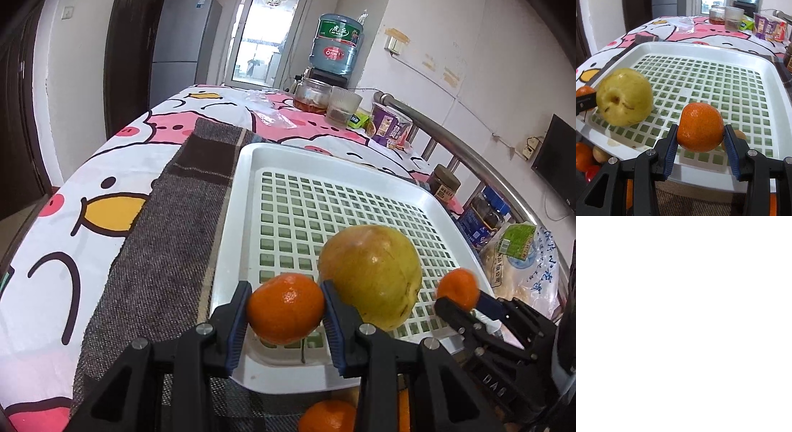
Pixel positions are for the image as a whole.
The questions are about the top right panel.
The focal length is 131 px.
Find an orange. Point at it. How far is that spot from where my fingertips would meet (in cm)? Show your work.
Where the fingertips would meet: pixel (700, 130), depth ≈ 12.9 cm
Orange: pixel (701, 120), depth ≈ 9.6 cm
Forward = object depth - fingertip depth = 9.6 - 12.9 = -3.3 cm
Right of the fingertips ≈ 0.0 cm
Down from the fingertips ≈ -1.7 cm
Total distance = sqrt(forward^2 + right^2 + down^2) = sqrt((-3.3)^2 + 0.0^2 + (-1.7)^2) = 3.7 cm
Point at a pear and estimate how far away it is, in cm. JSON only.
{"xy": [624, 99], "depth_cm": 11.3}
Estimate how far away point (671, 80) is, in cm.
22.1
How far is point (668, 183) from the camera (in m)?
0.112
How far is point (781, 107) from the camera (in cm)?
16.2
